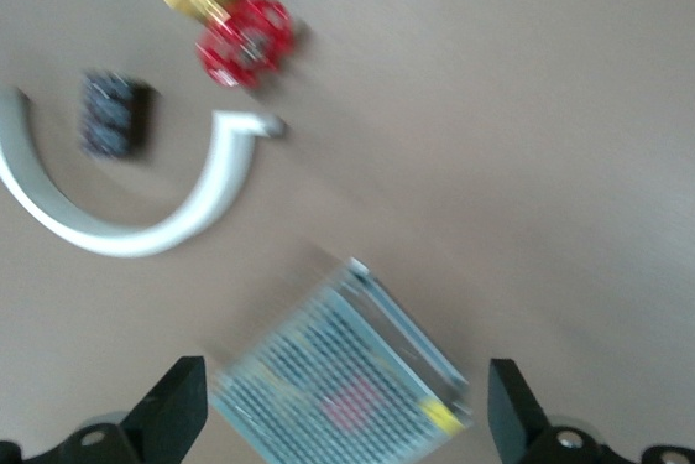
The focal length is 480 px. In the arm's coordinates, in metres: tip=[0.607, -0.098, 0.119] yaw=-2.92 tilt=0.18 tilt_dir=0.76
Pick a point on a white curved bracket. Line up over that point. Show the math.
White curved bracket: pixel (0, 104)
Spot straight below the gripper: (391, 270)
Offset right in the image: about -0.237 m
Offset up in the image: about 0.102 m
Image right, in the arm's axes = (cos(yaw), sin(yaw)) = (cos(-2.92), sin(-2.92)) = (-0.976, -0.220)
Image up, in the arm's axes = (-sin(yaw), cos(yaw)) = (0.220, -0.976)
Move = offset right * image right + offset up * image up = -0.237 * (-0.976, -0.220) + 0.102 * (0.220, -0.976) = (0.254, -0.047) m
Target = tip + move = (0.607, -0.098) + (0.254, -0.047) = (0.861, -0.145) m
Distance to move = sqrt(0.254^2 + (-0.047)^2) = 0.258 m
Lined up to begin with (within 0.02 m)? 0.258 >= 0.02, so no
